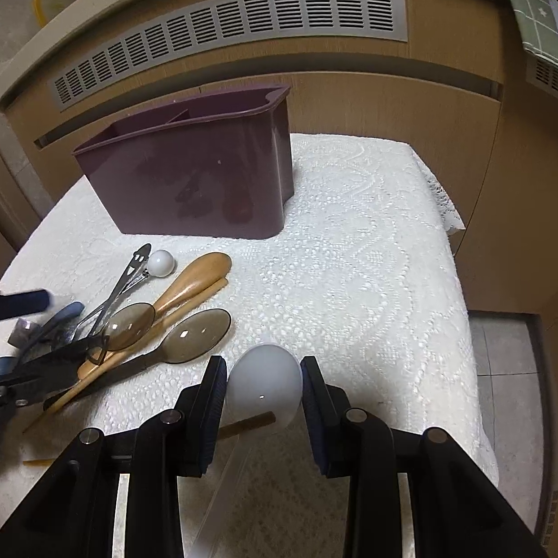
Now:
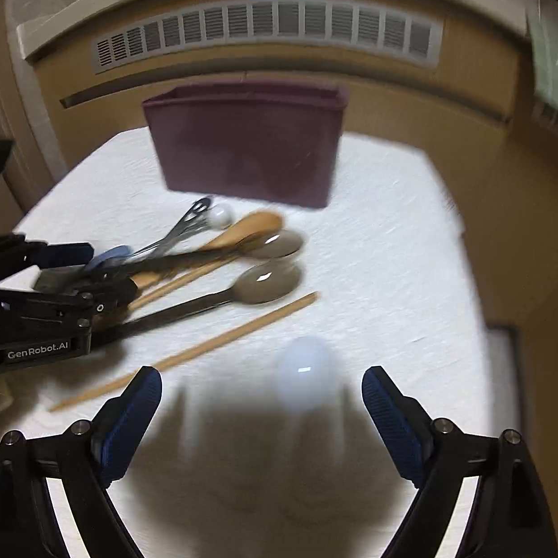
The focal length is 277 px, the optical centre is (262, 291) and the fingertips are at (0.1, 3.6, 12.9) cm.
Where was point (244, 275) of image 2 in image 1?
[172, 332]
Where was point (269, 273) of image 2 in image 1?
[188, 329]
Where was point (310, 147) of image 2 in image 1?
[250, 166]
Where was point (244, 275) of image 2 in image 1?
[172, 331]
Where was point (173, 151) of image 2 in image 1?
[116, 194]
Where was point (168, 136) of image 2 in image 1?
[107, 180]
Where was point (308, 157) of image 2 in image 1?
[250, 177]
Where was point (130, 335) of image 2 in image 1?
[74, 404]
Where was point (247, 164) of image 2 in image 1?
[194, 194]
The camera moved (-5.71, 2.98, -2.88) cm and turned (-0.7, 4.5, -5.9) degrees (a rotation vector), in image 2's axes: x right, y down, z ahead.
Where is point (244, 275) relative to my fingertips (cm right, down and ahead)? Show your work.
In image 1: (172, 332)
Lens distortion: small
With the camera's turn undone = (172, 332) rotated by (0.7, -4.5, 5.9) degrees = (144, 319)
Disparity in x = 144 - 244 = -100 px
Pixels from centre = 144 - 262 = -118 px
Depth = (focal length · move right - pixels from centre · move ahead) / disparity = (277 · (-5.71) - (-118) · (-2.88)) / (-100) = (-1581.67 - 339.84) / (-100) = -1921.51 / (-100) = 19.2 cm
Right of the camera = (x - centre x) · depth / focal length = (244 - 262) · 19.2 / 277 = -1.2 cm
Down from the camera = (y - centre y) · depth / focal length = (275 - 291) · 19.2 / 277 = -1.1 cm
From the fingertips = (right, down, depth) - fingertips = (-1.2, -1.1, 19.2) - (0.1, 3.6, 12.9) = (-1.3, -4.7, 6.3) cm
If I closed now, would that point be between the fingertips? no
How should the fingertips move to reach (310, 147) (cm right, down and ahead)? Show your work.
In image 1: (250, 166)
Lens distortion: too large to triangulate
Estimated depth ≈ 19.4 cm
Right of the camera ≈ 3.8 cm
Down from the camera ≈ -11.3 cm
From the fingertips = (right, down, depth) - fingertips = (3.8, -11.3, 19.4) - (0.1, 3.6, 12.9) = (3.7, -14.9, 6.5) cm
If I closed now, would that point be between the fingertips? no
